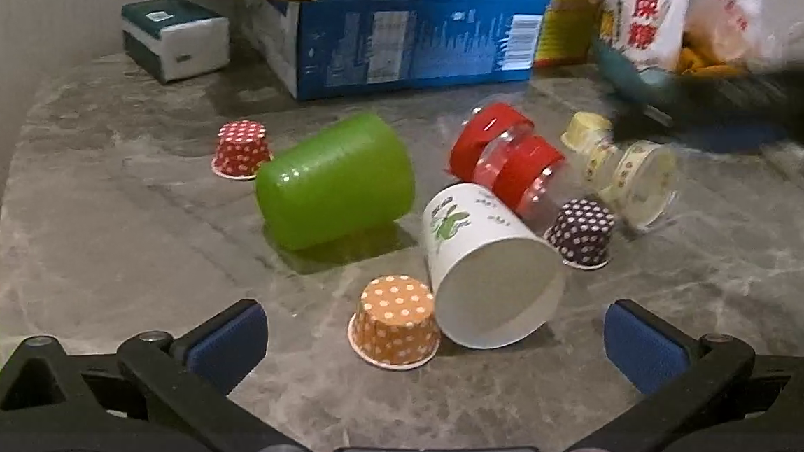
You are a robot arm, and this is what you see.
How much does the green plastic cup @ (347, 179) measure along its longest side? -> It's about 9.3 cm long.
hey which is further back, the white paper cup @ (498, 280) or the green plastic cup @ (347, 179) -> The green plastic cup is further away.
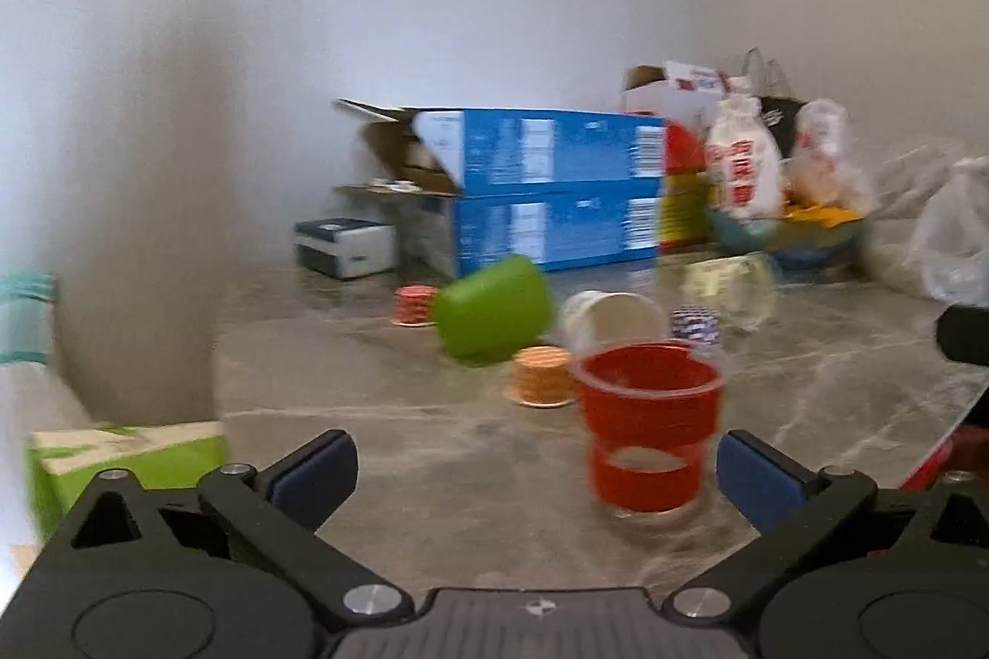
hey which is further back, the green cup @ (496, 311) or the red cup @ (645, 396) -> The green cup is further away.
